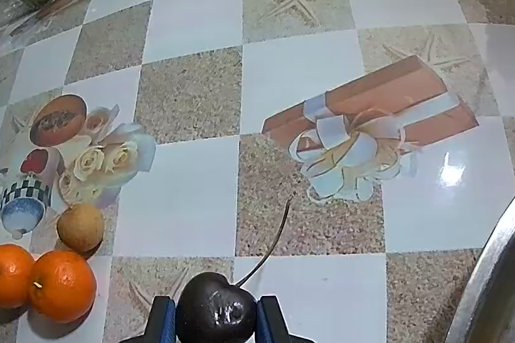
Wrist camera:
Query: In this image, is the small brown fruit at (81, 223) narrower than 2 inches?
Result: Yes
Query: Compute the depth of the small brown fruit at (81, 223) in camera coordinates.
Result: Approx. 7.3 inches
